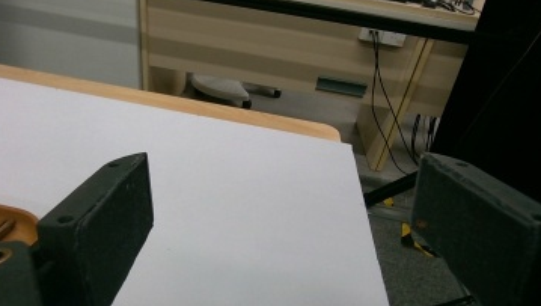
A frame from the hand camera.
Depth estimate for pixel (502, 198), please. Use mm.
73
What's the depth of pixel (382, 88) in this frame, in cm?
136.1
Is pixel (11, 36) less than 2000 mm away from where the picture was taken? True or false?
true
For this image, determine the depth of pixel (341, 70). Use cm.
134.9
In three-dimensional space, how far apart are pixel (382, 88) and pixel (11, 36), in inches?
64.8
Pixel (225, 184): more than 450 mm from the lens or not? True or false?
false
